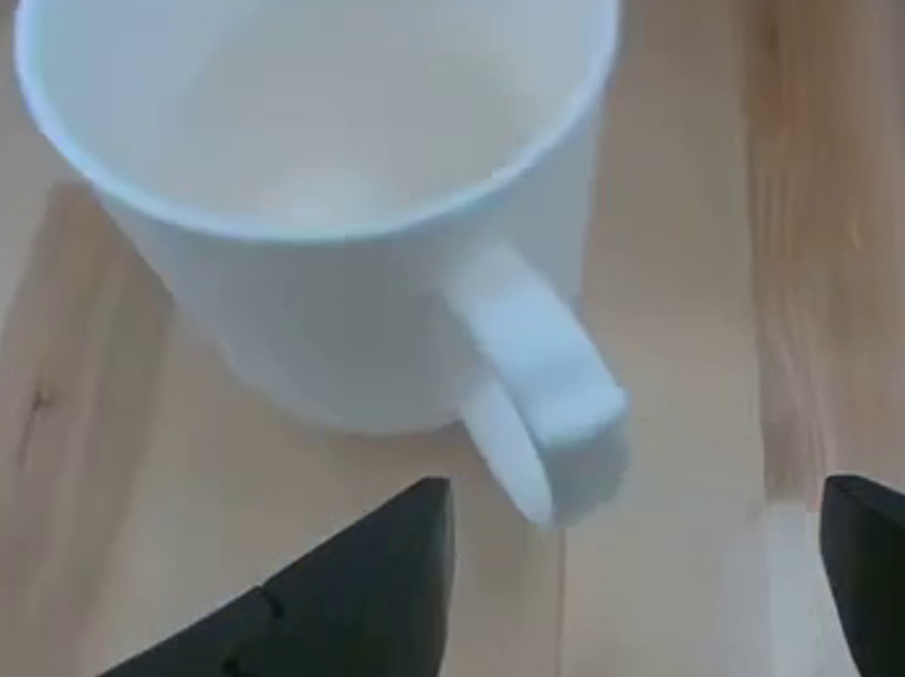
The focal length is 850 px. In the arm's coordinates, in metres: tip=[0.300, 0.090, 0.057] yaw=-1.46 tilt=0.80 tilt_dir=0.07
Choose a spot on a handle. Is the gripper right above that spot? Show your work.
Handle: at (545, 409)
Spot straight below the gripper: (596, 593)
Gap right in the image ≈ -0.013 m
Gap up in the image ≈ 0.013 m
Image right, in the arm's axes = (cos(yaw), sin(yaw)) = (cos(-1.46), sin(-1.46)) = (0.111, -0.994)
Image up, in the arm's axes = (-sin(yaw), cos(yaw)) = (0.994, 0.111)
Move = gap right · image right + gap up · image up = -0.013 · (0.111, -0.994) + 0.013 · (0.994, 0.111) = (0.011, 0.014) m
Goal = tip + move = (0.300, 0.090) + (0.011, 0.014) = (0.311, 0.104) m
Length of the move = √(0.011² + 0.014²) = 0.018 m
Lined up (within 0.02 m)? 0.018 < 0.02, so yes
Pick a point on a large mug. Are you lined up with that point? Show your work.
Large mug: at (312, 53)
Spot straight below the gripper: (596, 593)
Gap right in the image ≈ -0.059 m
Gap up in the image ≈ 0.096 m
Image right, in the arm's axes = (cos(yaw), sin(yaw)) = (cos(-1.46), sin(-1.46)) = (0.111, -0.994)
Image up, in the arm's axes = (-sin(yaw), cos(yaw)) = (0.994, 0.111)
Move = gap right · image right + gap up · image up = -0.059 · (0.111, -0.994) + 0.096 · (0.994, 0.111) = (0.089, 0.069) m
Goal = tip + move = (0.300, 0.090) + (0.089, 0.069) = (0.389, 0.159) m
Length of the move = √(0.089² + 0.069²) = 0.113 m
Lined up (within 0.02 m)? 0.113 ≥ 0.02, so no
